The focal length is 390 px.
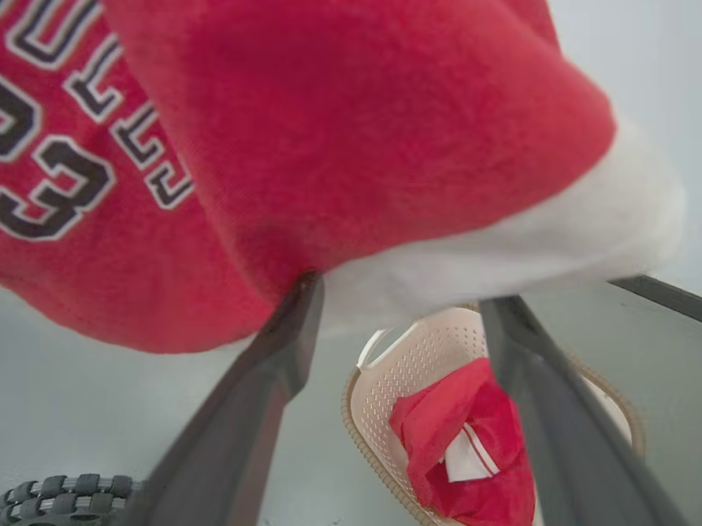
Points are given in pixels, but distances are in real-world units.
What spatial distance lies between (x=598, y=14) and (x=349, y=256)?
0.547 meters

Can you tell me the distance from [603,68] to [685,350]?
1.426 ft

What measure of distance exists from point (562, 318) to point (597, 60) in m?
0.408

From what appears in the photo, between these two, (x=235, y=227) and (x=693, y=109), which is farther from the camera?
(x=693, y=109)

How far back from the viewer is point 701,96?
0.396 meters

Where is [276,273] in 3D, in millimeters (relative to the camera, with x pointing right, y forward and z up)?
(-21, 111, -3)

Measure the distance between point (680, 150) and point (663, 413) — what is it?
0.351 meters

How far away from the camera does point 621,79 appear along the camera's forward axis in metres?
0.461

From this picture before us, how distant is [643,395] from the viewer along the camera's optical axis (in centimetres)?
51.6

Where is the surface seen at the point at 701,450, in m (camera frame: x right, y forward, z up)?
(0.445, 0.444, -0.238)

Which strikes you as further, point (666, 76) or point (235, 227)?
point (666, 76)

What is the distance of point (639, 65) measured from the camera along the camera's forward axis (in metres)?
0.436

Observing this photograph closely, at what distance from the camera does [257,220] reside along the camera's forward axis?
0.100 meters

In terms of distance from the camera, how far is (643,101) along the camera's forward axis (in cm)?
45.0

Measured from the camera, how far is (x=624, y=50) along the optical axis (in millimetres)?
441

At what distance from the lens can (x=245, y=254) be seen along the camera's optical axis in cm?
10.9
